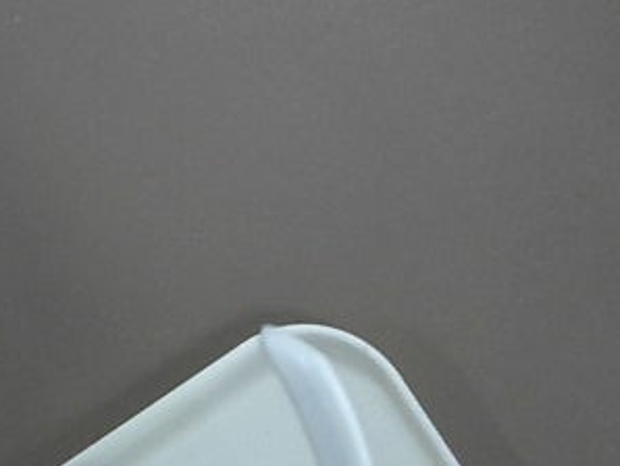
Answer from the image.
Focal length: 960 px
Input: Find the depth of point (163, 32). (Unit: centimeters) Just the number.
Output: 32.2
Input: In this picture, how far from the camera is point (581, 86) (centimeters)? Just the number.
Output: 31.5
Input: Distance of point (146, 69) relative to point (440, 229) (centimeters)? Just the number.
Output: 11.2
